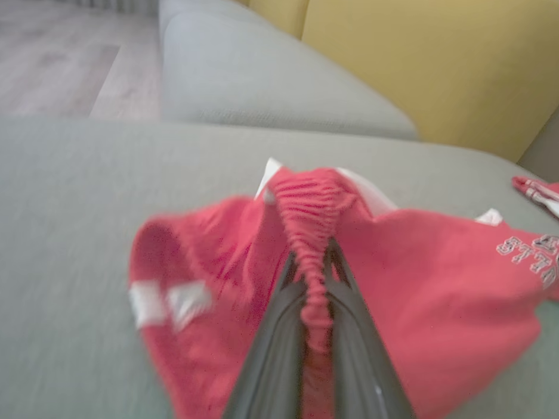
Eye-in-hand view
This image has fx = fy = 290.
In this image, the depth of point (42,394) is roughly 11.9 centimeters.
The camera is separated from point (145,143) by 28.6 centimeters.
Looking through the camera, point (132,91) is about 138.0 centimeters away.
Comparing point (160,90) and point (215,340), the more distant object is point (160,90).
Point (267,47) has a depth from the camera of 88.5 centimeters.
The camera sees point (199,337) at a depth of 13.8 centimeters.
